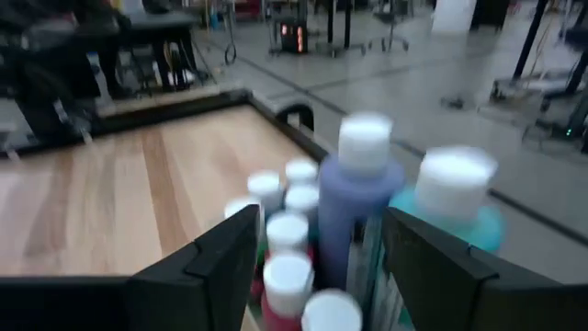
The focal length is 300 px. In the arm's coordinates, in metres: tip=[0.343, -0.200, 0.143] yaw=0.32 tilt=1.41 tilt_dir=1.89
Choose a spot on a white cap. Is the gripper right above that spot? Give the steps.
White cap: at (332, 313)
Going straight down, the gripper lands at: (323, 322)
Gap right in the image ≈ 0.005 m
Gap up in the image ≈ 0.005 m
Image right, in the arm's axes = (cos(yaw), sin(yaw)) = (cos(0.32), sin(0.32)) = (0.949, 0.315)
Image up, in the arm's axes = (-sin(yaw), cos(yaw)) = (-0.315, 0.949)
Move = gap right × image right + gap up × image up = 0.005 × (0.949, 0.315) + 0.005 × (-0.315, 0.949) = (0.003, 0.006) m
New position = tip + move = (0.343, -0.200) + (0.003, 0.006) = (0.346, -0.194) m
Distance to move = √(0.003² + 0.006²) = 0.007 m
Lined up (within 0.02 m)? 0.007 < 0.02, so yes
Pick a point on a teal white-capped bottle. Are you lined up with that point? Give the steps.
Teal white-capped bottle: at (444, 199)
Going straight down, the gripper lands at: (323, 322)
Gap right in the image ≈ 0.052 m
Gap up in the image ≈ 0.017 m
Image right, in the arm's axes = (cos(yaw), sin(yaw)) = (cos(0.32), sin(0.32)) = (0.949, 0.315)
Image up, in the arm's axes = (-sin(yaw), cos(yaw)) = (-0.315, 0.949)
Move = gap right × image right + gap up × image up = 0.052 × (0.949, 0.315) + 0.017 × (-0.315, 0.949) = (0.044, 0.033) m
New position = tip + move = (0.343, -0.200) + (0.044, 0.033) = (0.387, -0.167) m
Distance to move = √(0.044² + 0.033²) = 0.055 m
Lined up (within 0.02 m)? 0.055 ≥ 0.02, so no
